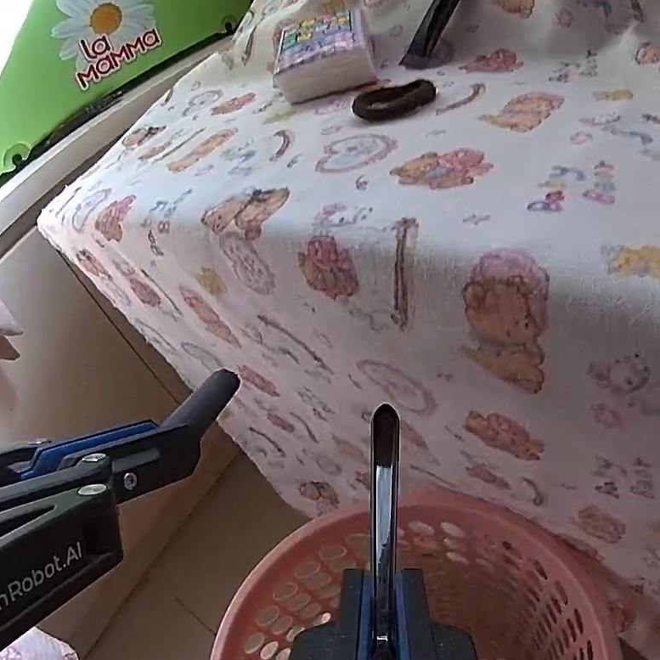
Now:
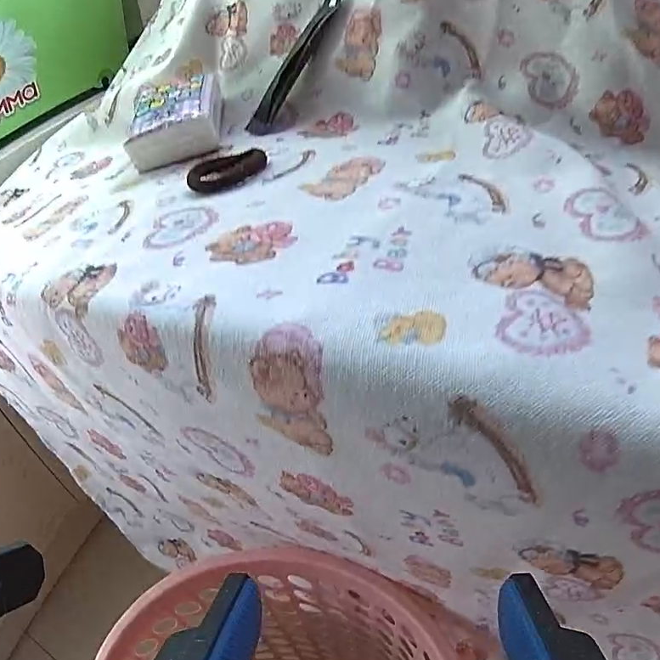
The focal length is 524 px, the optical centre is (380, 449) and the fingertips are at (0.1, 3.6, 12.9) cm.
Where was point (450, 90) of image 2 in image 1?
[614, 31]
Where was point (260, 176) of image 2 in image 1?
[432, 106]
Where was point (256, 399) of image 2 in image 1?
[465, 328]
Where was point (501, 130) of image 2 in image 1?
out of view
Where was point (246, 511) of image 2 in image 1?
[409, 454]
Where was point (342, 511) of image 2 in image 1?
[529, 456]
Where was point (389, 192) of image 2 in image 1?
[577, 126]
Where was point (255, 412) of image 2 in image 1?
[459, 343]
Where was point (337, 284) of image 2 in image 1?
[550, 212]
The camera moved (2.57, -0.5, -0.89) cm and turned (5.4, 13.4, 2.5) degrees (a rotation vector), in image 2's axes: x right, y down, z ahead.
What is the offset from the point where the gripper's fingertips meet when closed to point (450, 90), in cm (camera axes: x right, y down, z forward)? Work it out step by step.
In image 1: (614, 31)
Lens distortion: too large to triangulate
Depth by eye ≈ 23.9 cm
Right of the camera ≈ 3.9 cm
Down from the camera ≈ -19.9 cm
Offset = (right, down, depth) − fingertips = (3.9, -19.9, 23.9) − (0.1, 3.6, 12.9) = (3.8, -23.5, 11.0) cm
Between the fingers? no
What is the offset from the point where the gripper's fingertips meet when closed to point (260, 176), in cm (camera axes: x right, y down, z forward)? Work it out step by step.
In image 1: (432, 106)
Lens distortion: too large to triangulate
Depth by eye ≈ 21.8 cm
Right of the camera ≈ -5.7 cm
Down from the camera ≈ -12.9 cm
Offset = (right, down, depth) − fingertips = (-5.7, -12.9, 21.8) − (0.1, 3.6, 12.9) = (-5.8, -16.5, 8.9) cm
Between the fingers? no
